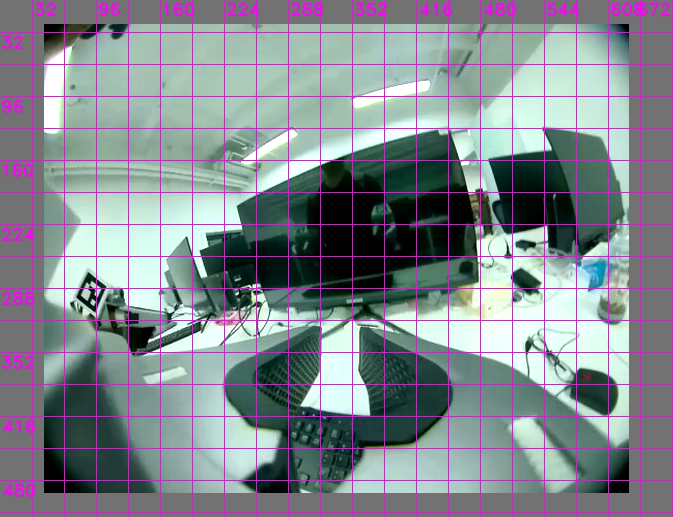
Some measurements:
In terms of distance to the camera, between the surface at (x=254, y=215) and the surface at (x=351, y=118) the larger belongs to the surface at (x=351, y=118).
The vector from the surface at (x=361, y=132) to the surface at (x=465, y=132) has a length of 1.93 meters.
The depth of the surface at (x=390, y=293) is 0.37 meters.
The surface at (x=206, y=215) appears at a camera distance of 2.62 meters.
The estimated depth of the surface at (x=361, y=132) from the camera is 2.34 meters.
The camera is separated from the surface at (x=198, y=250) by 2.36 meters.
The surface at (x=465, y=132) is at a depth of 1.81 meters.
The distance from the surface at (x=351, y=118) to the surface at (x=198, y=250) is 3.77 meters.
